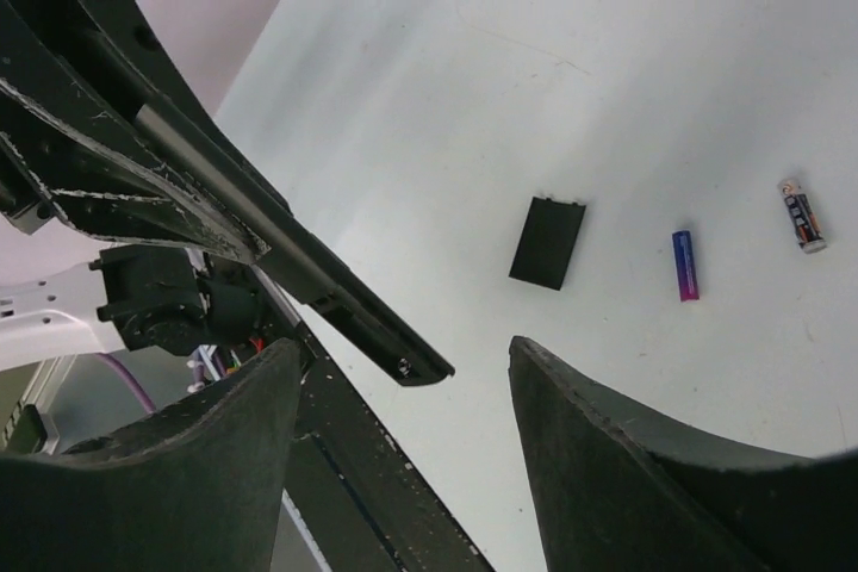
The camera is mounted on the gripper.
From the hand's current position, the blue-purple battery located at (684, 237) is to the right.
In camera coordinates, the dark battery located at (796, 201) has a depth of 28.1 centimetres.
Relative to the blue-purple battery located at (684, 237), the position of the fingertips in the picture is lower.
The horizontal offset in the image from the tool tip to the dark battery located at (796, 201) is 21.7 centimetres right.
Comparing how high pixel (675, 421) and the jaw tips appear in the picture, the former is lower.
